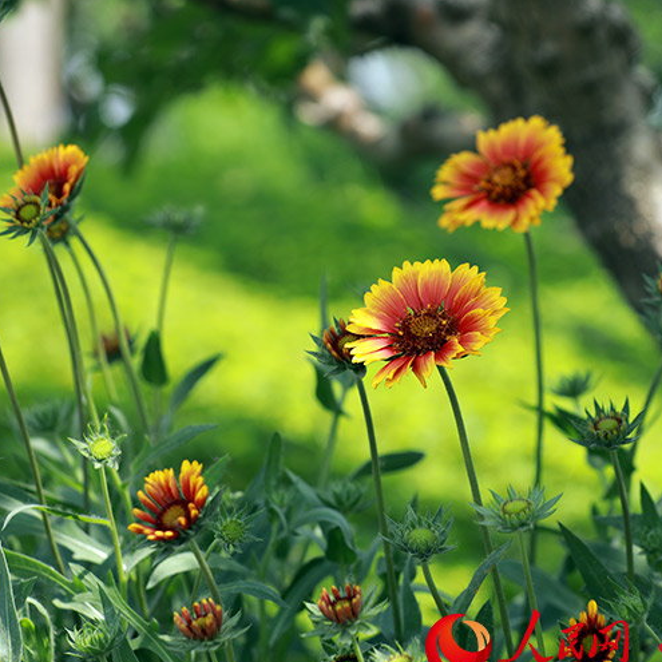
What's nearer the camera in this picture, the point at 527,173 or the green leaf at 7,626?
green leaf at 7,626

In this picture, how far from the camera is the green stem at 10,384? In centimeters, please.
73.6

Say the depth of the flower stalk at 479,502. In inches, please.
27.8

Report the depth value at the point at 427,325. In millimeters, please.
694

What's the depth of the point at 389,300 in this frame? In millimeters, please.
703

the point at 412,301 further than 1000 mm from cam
No.

